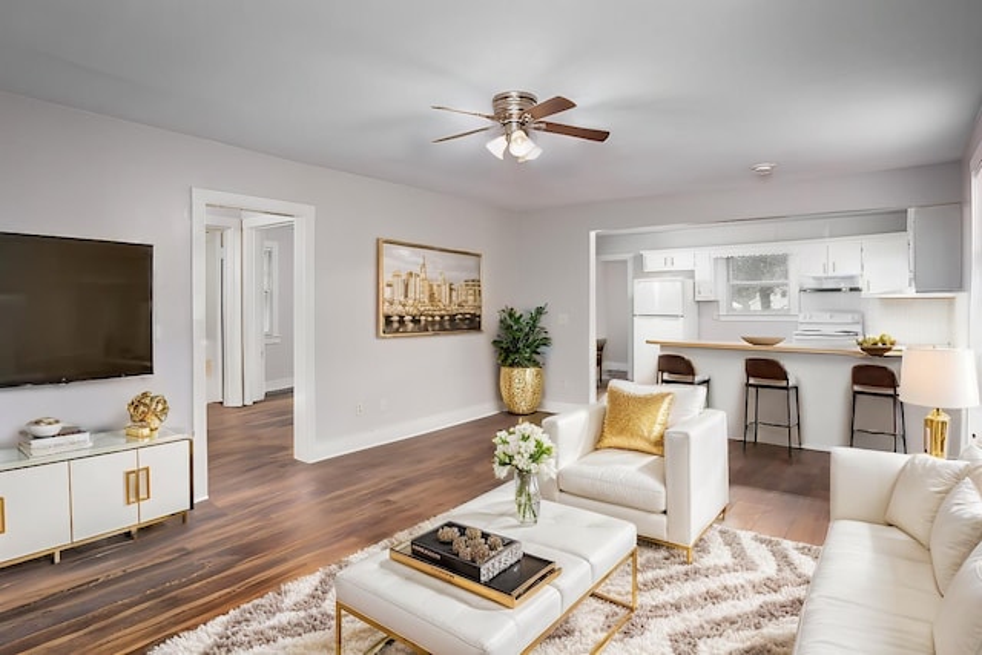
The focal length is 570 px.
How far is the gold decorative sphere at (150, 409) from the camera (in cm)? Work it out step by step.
Edge pixels: (126, 410), (169, 410)
True size ≈ 26.1 cm
Apparent size = 169 − 126 = 43 px
Distance from the camera = focal length × true size ÷ apparent size = 570 × 26.1 ÷ 43 = 346.0 cm
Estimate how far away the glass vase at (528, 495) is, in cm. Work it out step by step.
Edge pixels: (528, 471), (528, 525)
True size ≈ 22.8 cm
Apparent size = 525 − 471 = 54 px
Distance from the camera = focal length × true size ÷ apparent size = 570 × 22.8 ÷ 54 = 240.7 cm
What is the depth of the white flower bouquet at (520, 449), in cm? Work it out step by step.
Edge pixels: (493, 450), (555, 450)
True size ≈ 26.3 cm
Apparent size = 555 − 493 = 62 px
Distance from the camera = focal length × true size ÷ apparent size = 570 × 26.3 ÷ 62 = 241.8 cm
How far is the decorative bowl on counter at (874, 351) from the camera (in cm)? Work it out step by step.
Edge pixels: (860, 349), (892, 349)
True size ≈ 27.0 cm
Apparent size = 892 − 860 = 32 px
Distance from the camera = focal length × true size ÷ apparent size = 570 × 27.0 ÷ 32 = 480.9 cm
